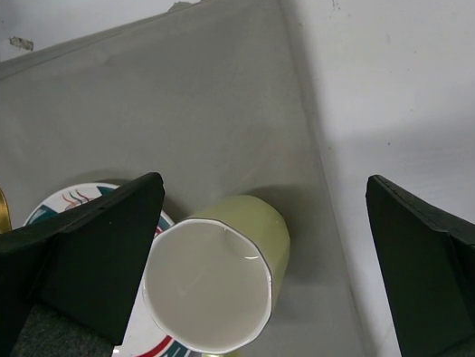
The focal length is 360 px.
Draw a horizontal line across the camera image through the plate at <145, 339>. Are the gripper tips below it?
No.
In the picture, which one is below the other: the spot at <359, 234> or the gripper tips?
In the picture, the spot at <359, 234> is below the gripper tips.
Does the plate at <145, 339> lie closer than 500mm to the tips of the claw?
yes
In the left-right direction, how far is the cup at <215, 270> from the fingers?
1.4in to the left to line up with the cup at <215, 270>.
